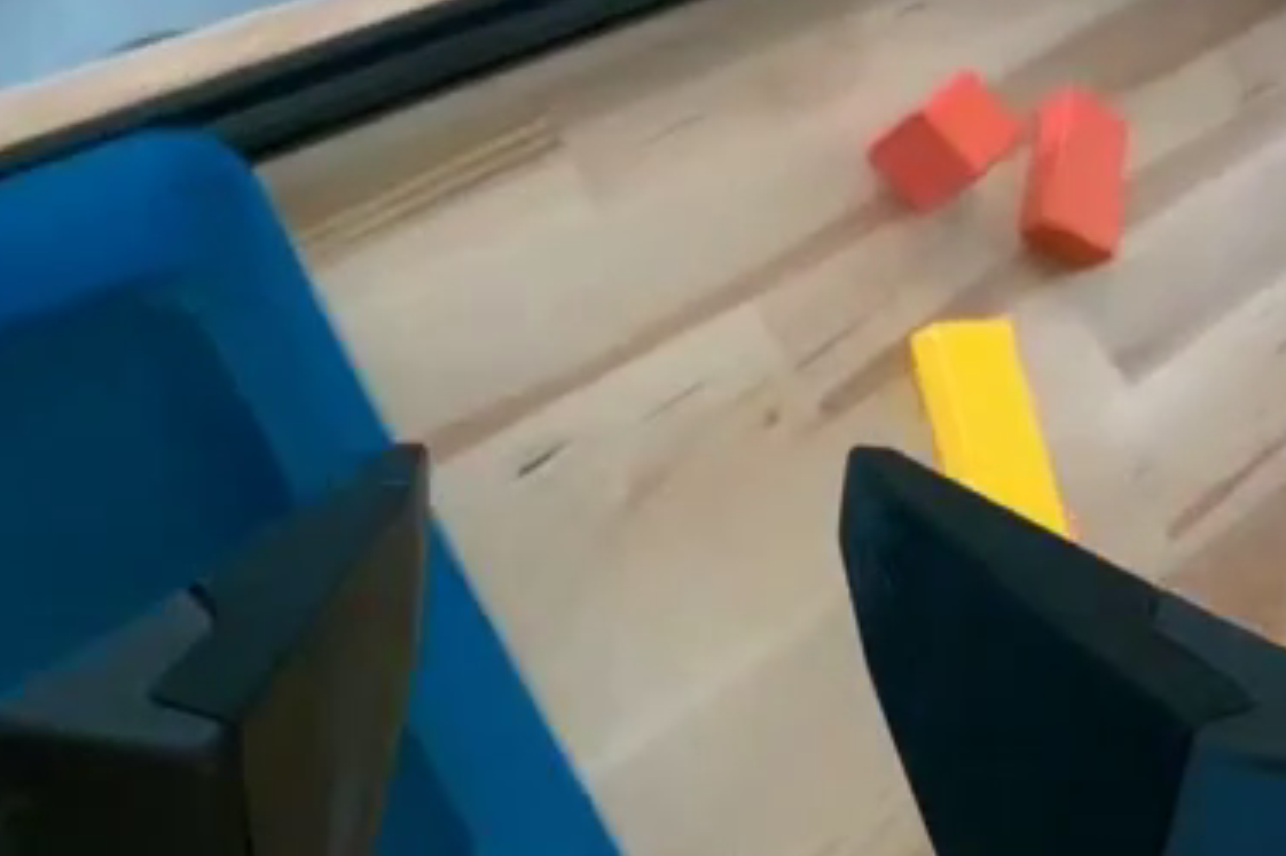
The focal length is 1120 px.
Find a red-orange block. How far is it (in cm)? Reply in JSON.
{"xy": [947, 142], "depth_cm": 35.2}
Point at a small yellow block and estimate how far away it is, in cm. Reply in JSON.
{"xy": [978, 400], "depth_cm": 33.8}
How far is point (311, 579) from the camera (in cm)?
7.5
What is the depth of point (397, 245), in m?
0.311
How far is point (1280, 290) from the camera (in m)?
0.418
